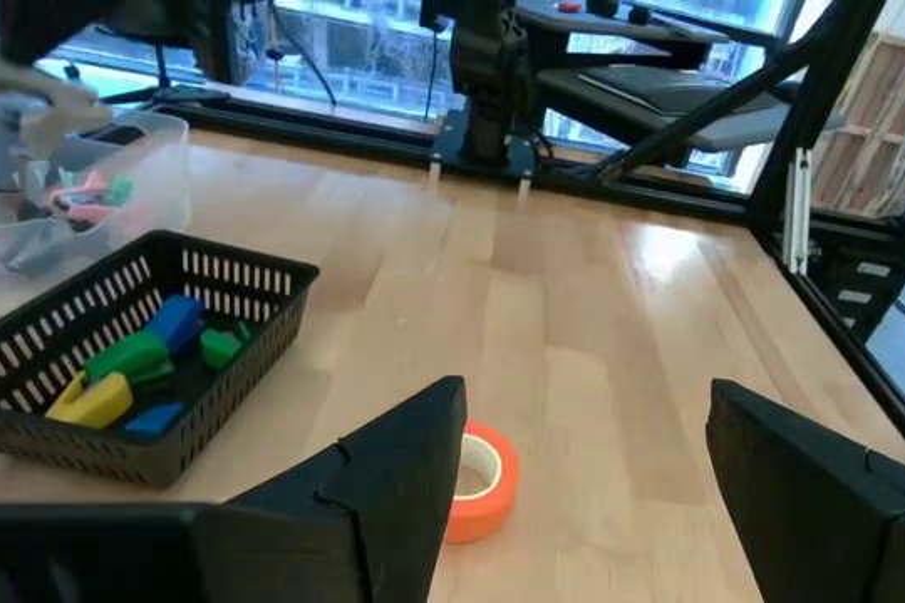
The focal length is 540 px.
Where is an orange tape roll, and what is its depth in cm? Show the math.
Pixel: (481, 510)
Edge pixels: (476, 539), (495, 430)
Size in the image = sqrt((495 - 476)^2 + (539 - 430)^2) = 111 px
Actual size: about 5.9 cm
Distance = focal length * actual size / size in the image = 540 * 5.9 / 111 = 28.7 cm
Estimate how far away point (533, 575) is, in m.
0.27
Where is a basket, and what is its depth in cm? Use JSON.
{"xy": [250, 285], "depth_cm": 35.5}
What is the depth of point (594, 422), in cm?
36.5
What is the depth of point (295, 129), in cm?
63.6
